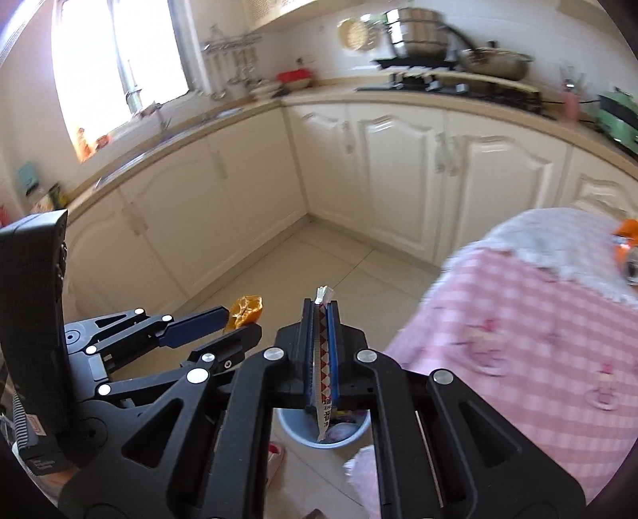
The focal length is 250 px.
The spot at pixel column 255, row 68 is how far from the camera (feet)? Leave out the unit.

4.4

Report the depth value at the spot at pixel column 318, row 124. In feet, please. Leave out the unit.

3.3

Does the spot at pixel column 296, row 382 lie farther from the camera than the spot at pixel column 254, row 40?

Nope.

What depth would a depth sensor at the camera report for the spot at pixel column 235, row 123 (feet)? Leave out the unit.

3.1

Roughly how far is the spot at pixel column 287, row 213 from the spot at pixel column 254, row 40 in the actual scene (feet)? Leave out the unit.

4.3

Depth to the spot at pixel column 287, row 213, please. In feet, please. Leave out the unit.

4.6

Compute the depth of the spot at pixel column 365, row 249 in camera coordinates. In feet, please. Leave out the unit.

4.2

